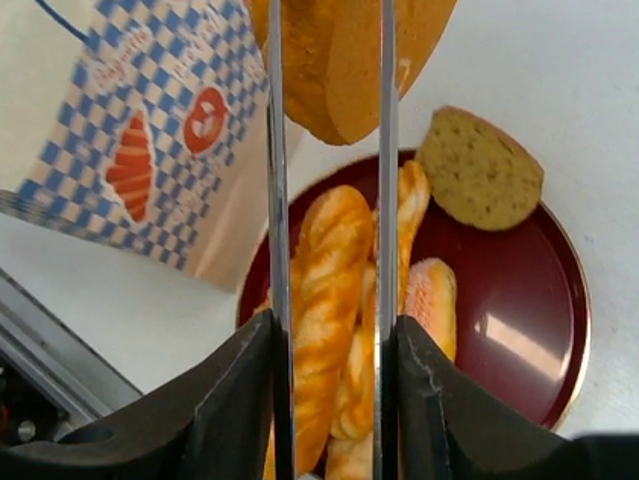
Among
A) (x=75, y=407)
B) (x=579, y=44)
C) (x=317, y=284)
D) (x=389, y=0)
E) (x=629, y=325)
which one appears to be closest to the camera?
(x=389, y=0)

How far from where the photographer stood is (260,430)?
9.8 centimetres

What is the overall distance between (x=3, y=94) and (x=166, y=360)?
309 mm

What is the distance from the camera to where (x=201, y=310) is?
1.924ft

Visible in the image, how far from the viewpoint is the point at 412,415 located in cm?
8.2

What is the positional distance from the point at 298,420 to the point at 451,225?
22.7cm

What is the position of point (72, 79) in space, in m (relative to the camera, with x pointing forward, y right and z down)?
(0.363, -0.145, -0.094)

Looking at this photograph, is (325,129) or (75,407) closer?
(325,129)

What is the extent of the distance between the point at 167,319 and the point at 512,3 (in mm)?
461

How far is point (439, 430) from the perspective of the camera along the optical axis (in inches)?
2.99

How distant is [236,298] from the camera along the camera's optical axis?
57.8 centimetres

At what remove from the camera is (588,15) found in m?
0.55

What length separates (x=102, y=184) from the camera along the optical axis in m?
0.39

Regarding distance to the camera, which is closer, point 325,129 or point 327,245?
point 325,129

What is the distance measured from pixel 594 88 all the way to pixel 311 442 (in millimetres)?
398

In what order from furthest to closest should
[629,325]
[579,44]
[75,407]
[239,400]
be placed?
[75,407], [579,44], [629,325], [239,400]

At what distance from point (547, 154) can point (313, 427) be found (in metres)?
0.32

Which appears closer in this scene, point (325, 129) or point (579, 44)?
point (325, 129)

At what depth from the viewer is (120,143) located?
0.40 m

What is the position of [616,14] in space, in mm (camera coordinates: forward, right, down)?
(544, 280, -212)

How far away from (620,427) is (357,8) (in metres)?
0.43

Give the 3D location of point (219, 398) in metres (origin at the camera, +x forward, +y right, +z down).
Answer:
(0.090, -0.015, 0.024)

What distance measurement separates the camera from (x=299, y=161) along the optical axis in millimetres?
599
